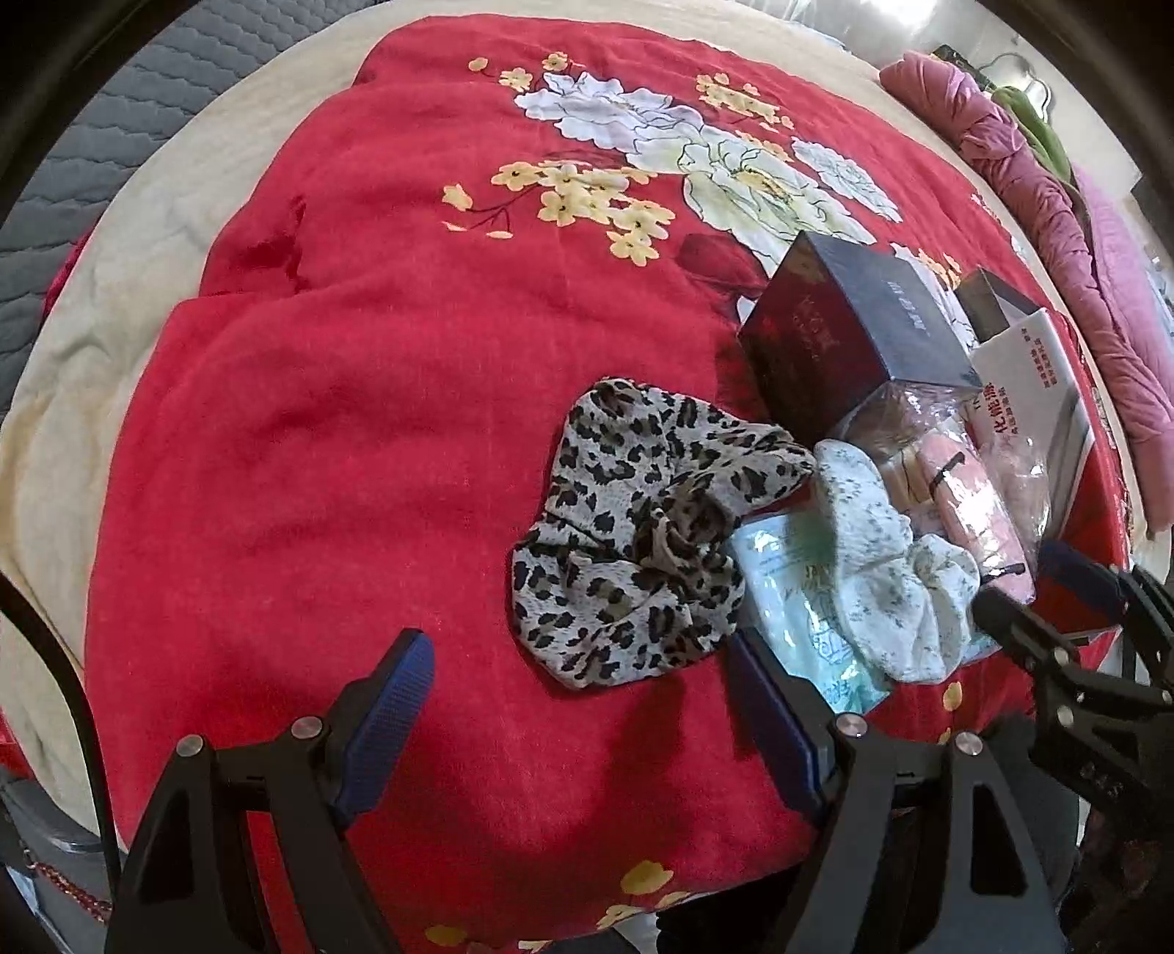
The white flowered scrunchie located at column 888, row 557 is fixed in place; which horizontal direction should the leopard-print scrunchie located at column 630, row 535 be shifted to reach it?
Right.
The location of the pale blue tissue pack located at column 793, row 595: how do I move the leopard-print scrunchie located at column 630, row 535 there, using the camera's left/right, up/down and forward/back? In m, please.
0.049 m right, then 0.018 m down, then 0.010 m back.
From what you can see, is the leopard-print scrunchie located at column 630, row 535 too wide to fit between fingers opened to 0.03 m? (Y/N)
Y.
